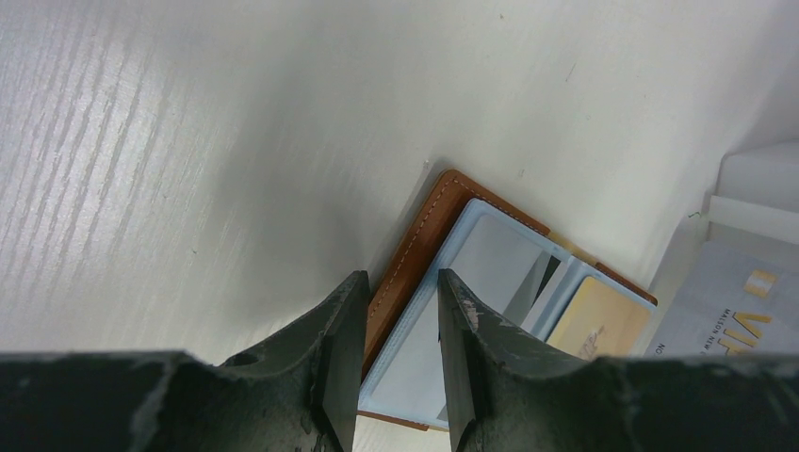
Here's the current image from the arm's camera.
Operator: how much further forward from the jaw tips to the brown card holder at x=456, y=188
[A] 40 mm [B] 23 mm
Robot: [B]
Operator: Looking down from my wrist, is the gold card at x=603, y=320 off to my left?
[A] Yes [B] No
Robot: [B]
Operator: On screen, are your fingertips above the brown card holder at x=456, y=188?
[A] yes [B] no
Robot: [B]
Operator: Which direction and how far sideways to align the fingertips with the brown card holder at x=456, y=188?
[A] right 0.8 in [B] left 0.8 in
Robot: [A]
